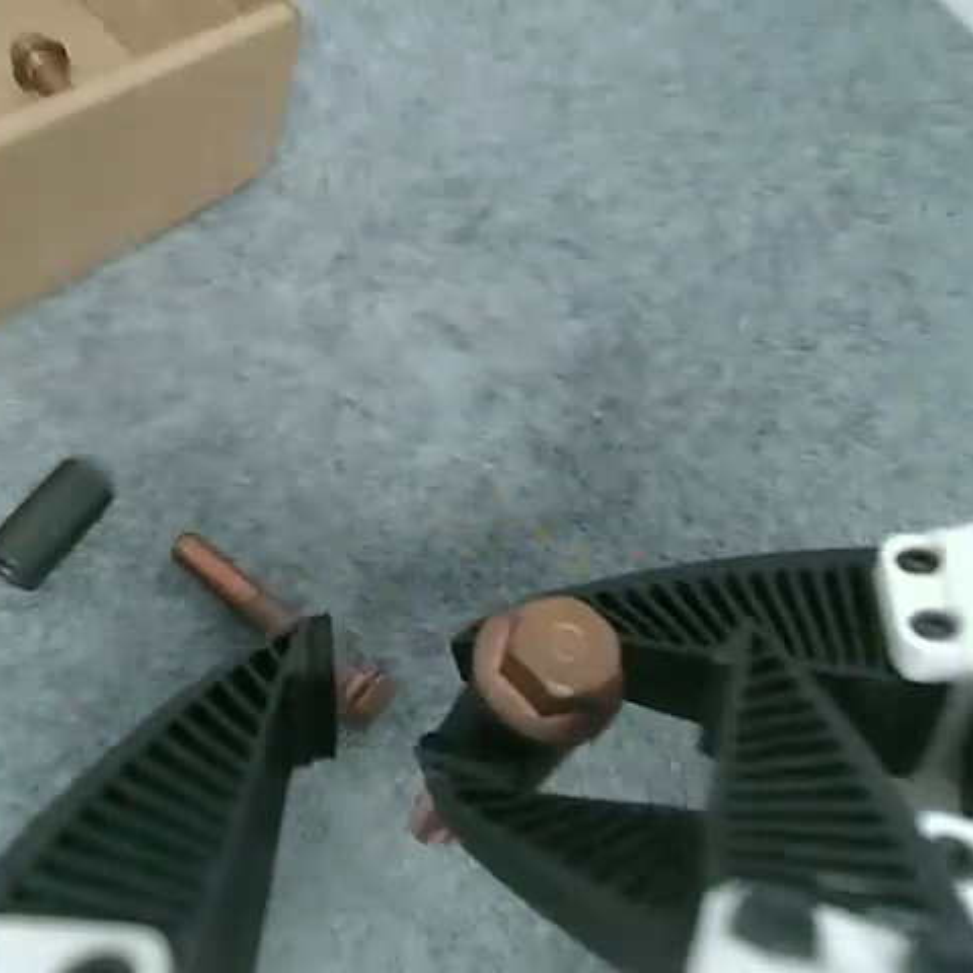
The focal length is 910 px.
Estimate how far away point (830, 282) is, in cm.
40.9
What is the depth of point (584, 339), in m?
0.351
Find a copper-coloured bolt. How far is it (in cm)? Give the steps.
Pixel: (41, 61)
Edge pixels: (13, 63), (69, 63)
Apparent span = 69 − 13 = 56 px
Real span ≈ 1.9 cm
Distance from the camera = focal length × real span ÷ apparent span = 910 × 1.9 ÷ 56 = 30.9 cm
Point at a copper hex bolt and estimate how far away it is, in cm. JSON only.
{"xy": [365, 688], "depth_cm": 25.2}
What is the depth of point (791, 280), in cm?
40.2
